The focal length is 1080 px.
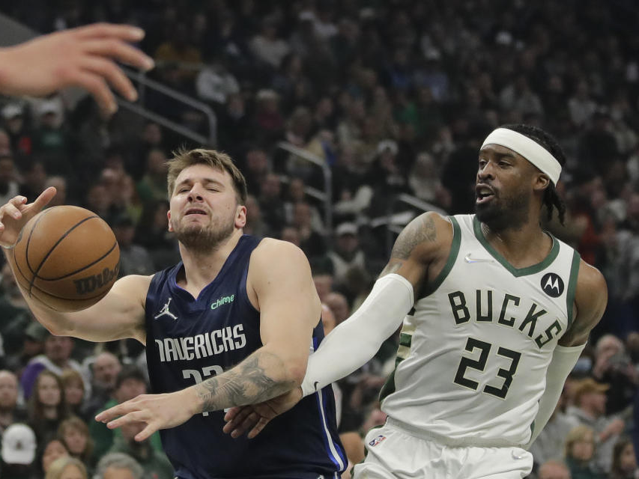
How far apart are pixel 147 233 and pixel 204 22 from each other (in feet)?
14.7

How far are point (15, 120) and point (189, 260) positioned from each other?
6.09 metres

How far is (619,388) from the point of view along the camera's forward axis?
29.2 feet

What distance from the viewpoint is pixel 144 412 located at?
3.37 m

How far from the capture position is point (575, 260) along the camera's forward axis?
14.8ft

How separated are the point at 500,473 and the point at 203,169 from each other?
166 centimetres

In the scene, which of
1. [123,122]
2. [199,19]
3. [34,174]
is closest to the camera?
[34,174]

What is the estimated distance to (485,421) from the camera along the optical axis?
4253mm

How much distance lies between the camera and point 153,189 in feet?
33.4

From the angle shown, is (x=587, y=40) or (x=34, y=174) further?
(x=587, y=40)

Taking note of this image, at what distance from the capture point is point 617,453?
25.5ft

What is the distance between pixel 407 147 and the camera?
1312 cm

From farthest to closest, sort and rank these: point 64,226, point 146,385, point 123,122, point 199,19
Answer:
point 199,19, point 123,122, point 146,385, point 64,226

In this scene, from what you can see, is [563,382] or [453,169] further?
[453,169]

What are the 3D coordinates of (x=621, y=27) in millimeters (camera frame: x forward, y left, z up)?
(18272, -5133, 3611)

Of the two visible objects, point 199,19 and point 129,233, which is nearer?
point 129,233

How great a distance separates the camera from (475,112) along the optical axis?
46.6 feet

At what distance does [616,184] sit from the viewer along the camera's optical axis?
44.1 feet

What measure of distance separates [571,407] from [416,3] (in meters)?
9.40

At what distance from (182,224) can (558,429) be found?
4.74 metres

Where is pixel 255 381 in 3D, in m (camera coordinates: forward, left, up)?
(3.66, 0.22, -0.48)

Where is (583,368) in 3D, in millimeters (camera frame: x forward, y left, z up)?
(9426, -2319, -1133)

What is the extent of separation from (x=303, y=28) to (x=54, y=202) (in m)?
5.98
